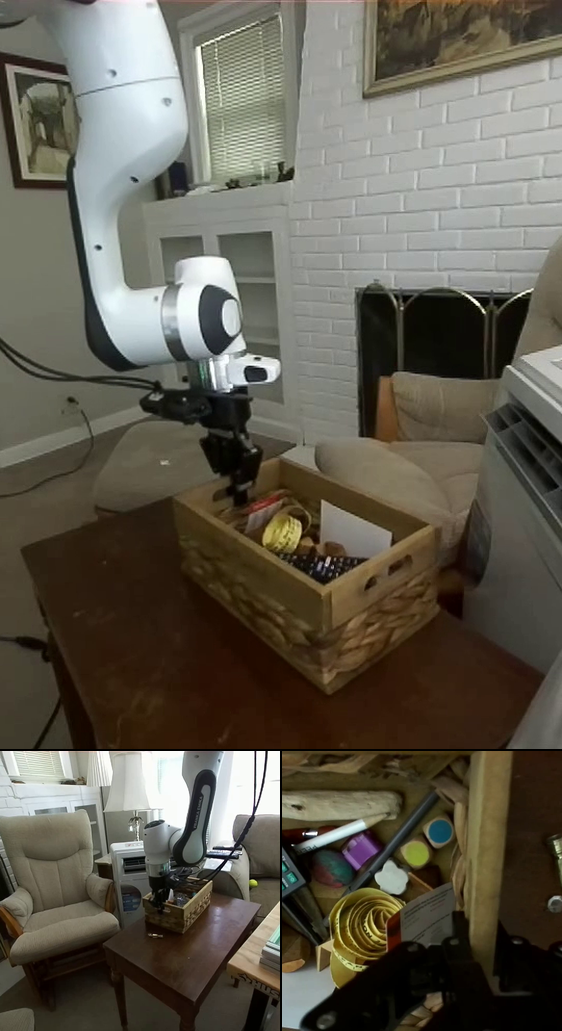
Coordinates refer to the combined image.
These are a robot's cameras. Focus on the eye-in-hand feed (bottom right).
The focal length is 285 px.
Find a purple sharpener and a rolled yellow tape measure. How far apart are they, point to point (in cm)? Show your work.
Purple sharpener: at (361, 848), depth ≈ 21.1 cm
Rolled yellow tape measure: at (365, 926), depth ≈ 21.2 cm
Gap across the image ≈ 5.8 cm
Depth gap = 21.2 - 21.1 = 0.1 cm
Straight-line distance = √(gap across the image² + depth gap²) = √(5.8² + 0.1²) = 5.8 cm
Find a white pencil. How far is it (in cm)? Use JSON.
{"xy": [338, 834], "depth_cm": 20.6}
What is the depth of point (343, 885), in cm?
22.8
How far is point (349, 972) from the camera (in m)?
0.20
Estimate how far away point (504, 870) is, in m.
0.22
